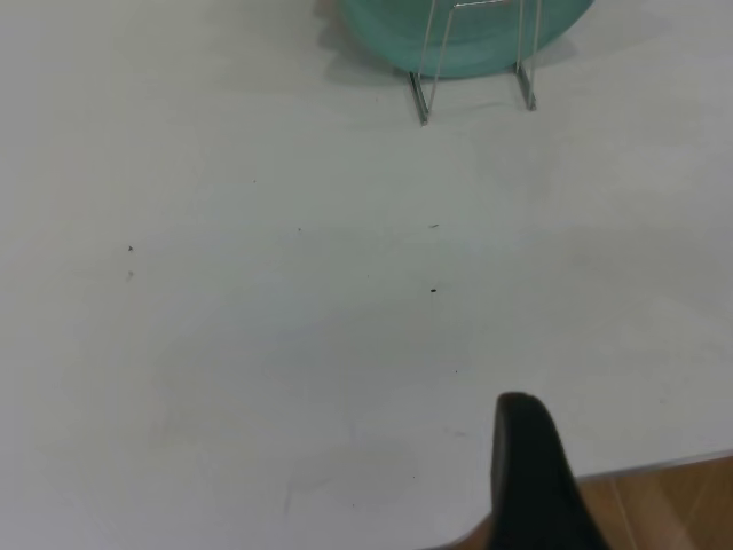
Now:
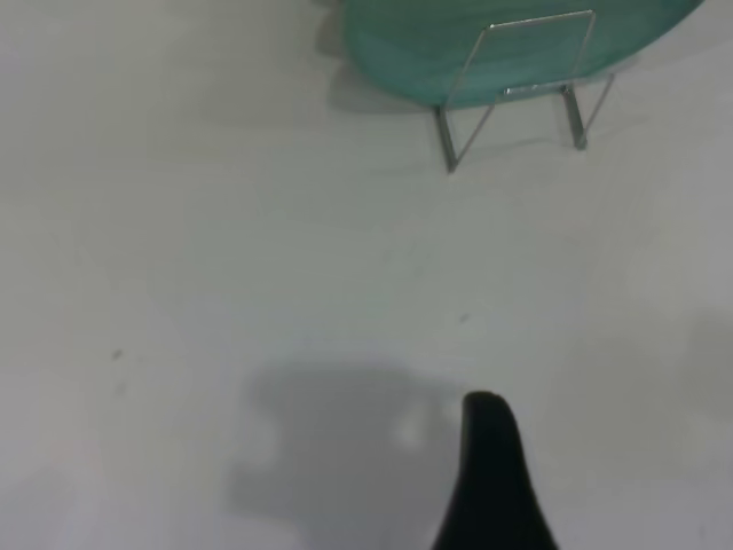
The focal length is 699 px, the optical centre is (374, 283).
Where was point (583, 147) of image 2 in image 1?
[533, 108]
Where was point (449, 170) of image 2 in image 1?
[422, 123]
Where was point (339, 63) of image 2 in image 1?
[334, 53]
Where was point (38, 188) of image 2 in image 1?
[78, 132]
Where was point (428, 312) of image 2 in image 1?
[401, 224]
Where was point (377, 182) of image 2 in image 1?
[361, 131]
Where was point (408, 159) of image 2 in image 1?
[387, 116]
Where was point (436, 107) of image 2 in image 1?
[412, 82]
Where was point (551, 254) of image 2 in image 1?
[508, 183]
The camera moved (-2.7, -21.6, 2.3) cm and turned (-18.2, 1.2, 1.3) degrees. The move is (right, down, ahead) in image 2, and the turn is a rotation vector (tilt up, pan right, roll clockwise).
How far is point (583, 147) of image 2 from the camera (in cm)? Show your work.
Match in image 1: (533, 108)
Lens distortion: small
Corrected for the turn = (533, 108) rotated by (18.2, -1.2, -1.3) degrees = (532, -161)
Parallax in y = -161 - 147 = -308 px
Pixels from centre = -161 - 283 = -444 px
Depth = (focal length · move down - pixels from centre · move ahead) / parallax = (699 · (-21.6) - (-444) · 2.3) / (-308) = (-15098.4 - (-1021.2)) / (-308) = -14077.2 / (-308) = 45.7 cm
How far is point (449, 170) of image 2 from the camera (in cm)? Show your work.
Match in image 1: (422, 123)
Lens distortion: small
Corrected for the turn = (422, 123) rotated by (18.2, -1.2, -1.3) degrees = (406, -139)
Parallax in y = -139 - 170 = -309 px
Pixels from centre = -139 - 283 = -422 px
Depth = (focal length · move down - pixels from centre · move ahead) / parallax = (699 · (-21.6) - (-422) · 2.3) / (-309) = (-15098.4 - (-970.6)) / (-309) = -14127.8 / (-309) = 45.7 cm
